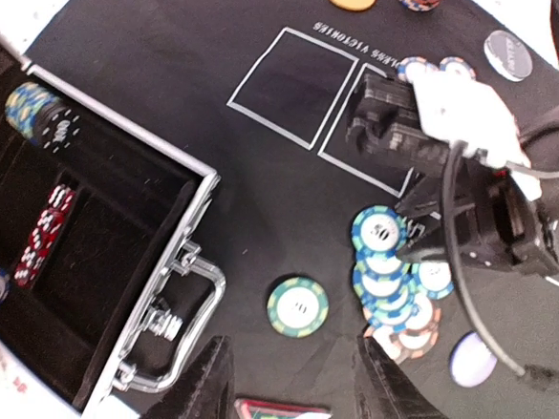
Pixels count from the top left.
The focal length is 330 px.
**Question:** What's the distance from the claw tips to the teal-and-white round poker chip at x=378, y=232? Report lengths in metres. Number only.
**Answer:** 0.144

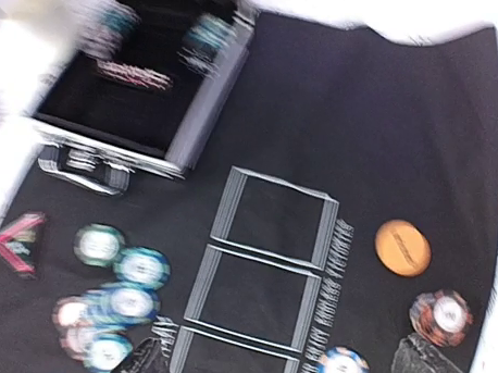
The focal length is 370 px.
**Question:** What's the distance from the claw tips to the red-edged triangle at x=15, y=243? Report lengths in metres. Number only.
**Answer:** 0.358

